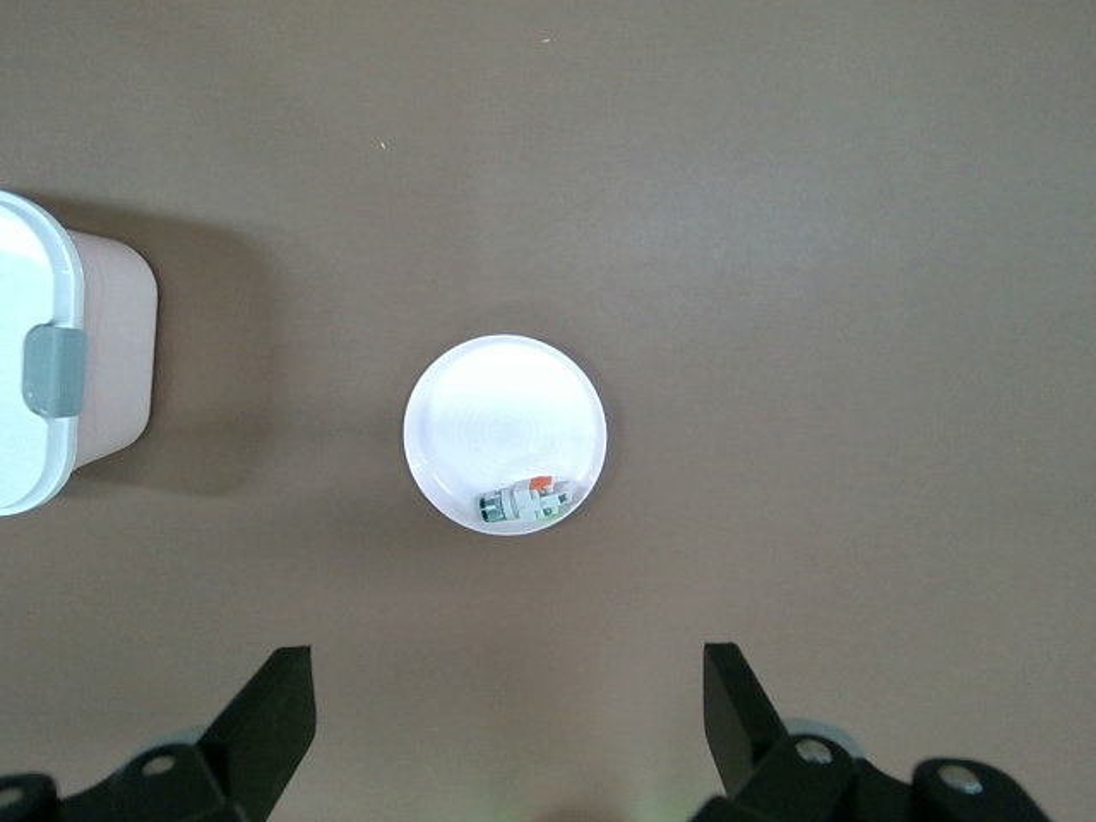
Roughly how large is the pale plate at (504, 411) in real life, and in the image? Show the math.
Real span ~ 18.3 cm
Edges: (405, 435), (607, 435)
Apparent span = 607 - 405 = 202 px
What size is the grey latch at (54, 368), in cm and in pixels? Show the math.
Real span ~ 6.3 cm
Edges: (52, 416), (56, 327)
Apparent span = sqrt((56 - 52)**2 + (416 - 327)**2) = 89 px
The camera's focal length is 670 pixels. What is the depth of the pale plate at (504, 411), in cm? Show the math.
Depth = focal length * real span / apparent span = 670 * 18.3 / 202 = 60.7 cm
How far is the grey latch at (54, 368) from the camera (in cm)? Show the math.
Depth = focal length * real span / apparent span = 670 * 6.3 / 89 = 47.4 cm
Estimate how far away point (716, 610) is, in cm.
63.0
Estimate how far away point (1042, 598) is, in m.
0.613
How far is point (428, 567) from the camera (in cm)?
63.8
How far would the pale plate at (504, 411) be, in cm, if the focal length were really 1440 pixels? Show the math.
Depth = focal length * real span / apparent span = 1440 * 18.3 / 202 = 130.5 cm
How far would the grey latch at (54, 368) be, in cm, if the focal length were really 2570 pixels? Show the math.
Depth = focal length * real span / apparent span = 2570 * 6.3 / 89 = 181.9 cm
